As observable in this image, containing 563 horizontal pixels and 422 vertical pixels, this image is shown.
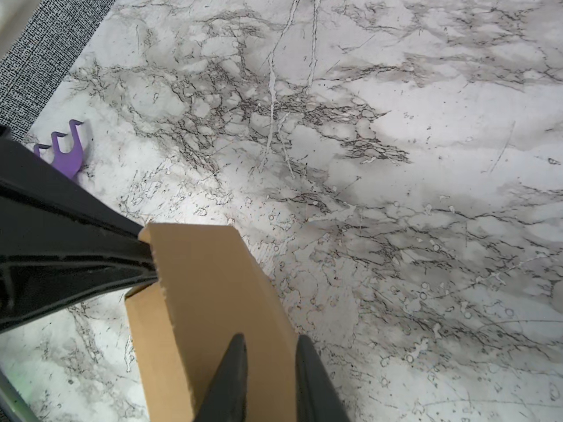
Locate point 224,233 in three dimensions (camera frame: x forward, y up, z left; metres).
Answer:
(0.154, -0.010, 0.030)

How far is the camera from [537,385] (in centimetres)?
22.7

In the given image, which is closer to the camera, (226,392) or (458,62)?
(226,392)

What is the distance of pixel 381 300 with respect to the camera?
0.871 ft

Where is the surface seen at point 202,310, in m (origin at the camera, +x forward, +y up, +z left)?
(0.114, -0.035, 0.030)

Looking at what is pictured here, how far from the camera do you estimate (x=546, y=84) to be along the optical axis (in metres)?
0.274

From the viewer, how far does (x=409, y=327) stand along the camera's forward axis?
25.6cm

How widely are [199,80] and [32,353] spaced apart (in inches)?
14.36

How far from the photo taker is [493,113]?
280 millimetres

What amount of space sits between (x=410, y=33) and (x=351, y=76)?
79 millimetres

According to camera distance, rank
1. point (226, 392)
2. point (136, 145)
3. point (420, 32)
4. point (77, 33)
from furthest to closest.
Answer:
point (77, 33)
point (136, 145)
point (420, 32)
point (226, 392)

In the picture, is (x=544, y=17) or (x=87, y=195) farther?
(x=544, y=17)

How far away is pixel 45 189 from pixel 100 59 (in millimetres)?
464

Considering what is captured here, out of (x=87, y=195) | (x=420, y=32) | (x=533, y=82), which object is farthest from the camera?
(x=420, y=32)

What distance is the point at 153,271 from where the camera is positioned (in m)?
0.136

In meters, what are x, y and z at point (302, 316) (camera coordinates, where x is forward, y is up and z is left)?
(0.279, -0.089, -0.018)

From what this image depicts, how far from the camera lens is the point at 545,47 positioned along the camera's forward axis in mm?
282

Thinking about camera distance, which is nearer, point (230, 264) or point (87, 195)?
point (87, 195)

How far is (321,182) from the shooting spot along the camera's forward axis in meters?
0.306

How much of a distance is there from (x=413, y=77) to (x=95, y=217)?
319 millimetres

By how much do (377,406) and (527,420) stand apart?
0.099 m

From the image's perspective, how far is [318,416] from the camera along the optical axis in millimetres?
68
